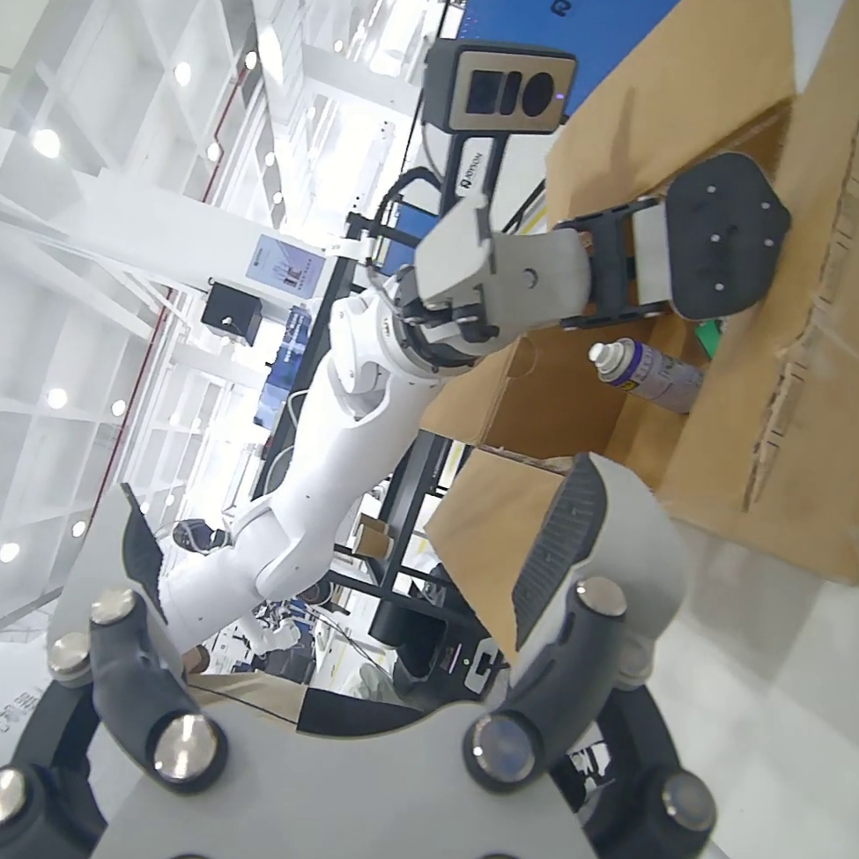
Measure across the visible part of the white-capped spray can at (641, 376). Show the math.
Physical size ≈ 4.7 cm
Edge pixels: (633, 395), (654, 348)
Size in pixels = √((654 − 633)² + (395 − 348)²) = 51 px
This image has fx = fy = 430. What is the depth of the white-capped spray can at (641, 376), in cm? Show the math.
Distance = focal length × physical size / size in pixels = 430 × 4.7 / 51 = 39.6 cm
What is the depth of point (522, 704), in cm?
6.2
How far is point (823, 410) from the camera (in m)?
0.22
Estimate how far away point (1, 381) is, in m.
3.67
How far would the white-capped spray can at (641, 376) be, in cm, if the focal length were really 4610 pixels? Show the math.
Distance = focal length × physical size / size in pixels = 4610 × 4.7 / 51 = 424.8 cm
